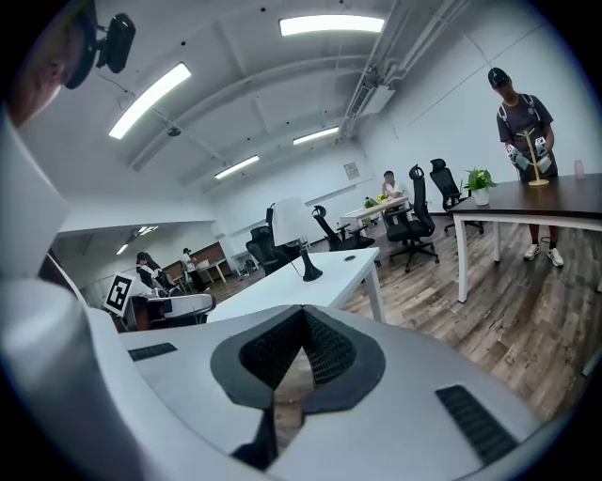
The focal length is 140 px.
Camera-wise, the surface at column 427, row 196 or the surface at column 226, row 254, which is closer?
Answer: the surface at column 427, row 196
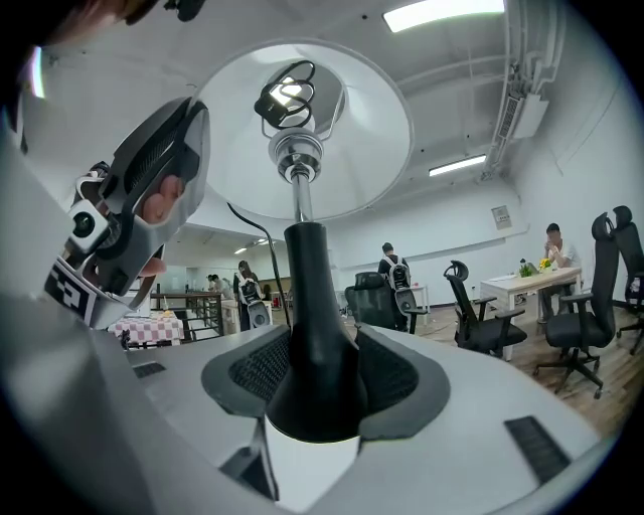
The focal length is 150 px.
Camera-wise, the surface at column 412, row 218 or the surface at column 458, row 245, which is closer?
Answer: the surface at column 458, row 245
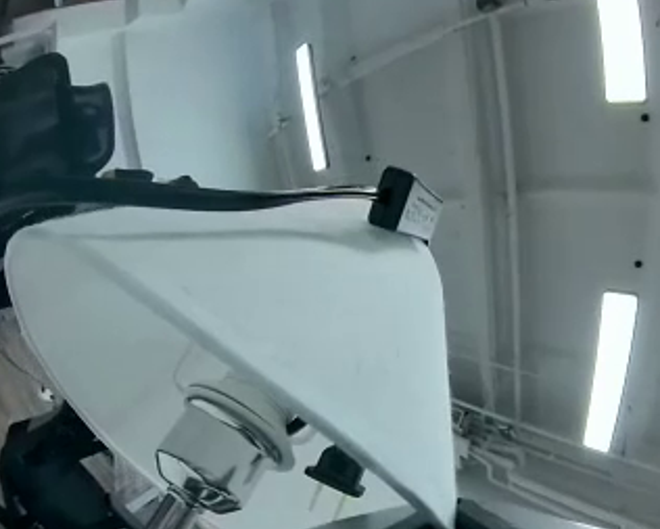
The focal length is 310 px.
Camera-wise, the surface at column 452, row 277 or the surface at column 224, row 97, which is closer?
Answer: the surface at column 452, row 277
